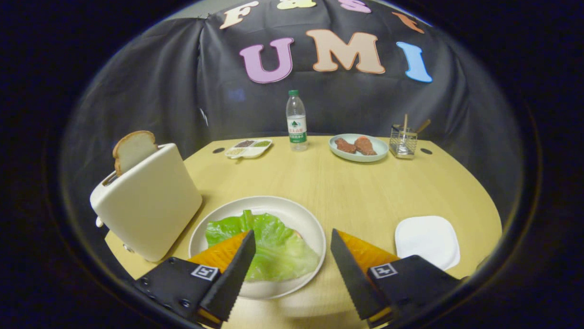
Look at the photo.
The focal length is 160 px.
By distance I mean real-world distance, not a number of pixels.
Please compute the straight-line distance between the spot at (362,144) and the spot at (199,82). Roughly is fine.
roughly 98 centimetres
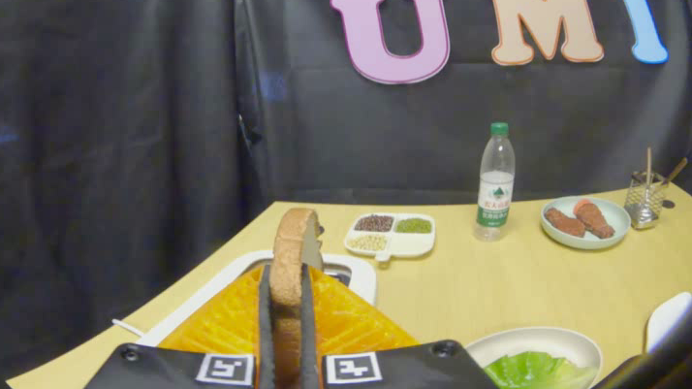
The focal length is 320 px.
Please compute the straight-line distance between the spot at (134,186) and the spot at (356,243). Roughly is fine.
roughly 48 centimetres
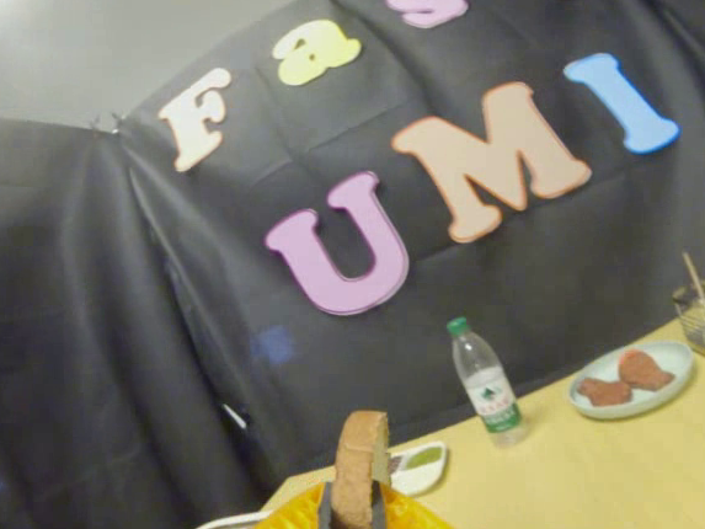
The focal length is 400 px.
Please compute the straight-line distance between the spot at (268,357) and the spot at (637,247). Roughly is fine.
roughly 94 centimetres
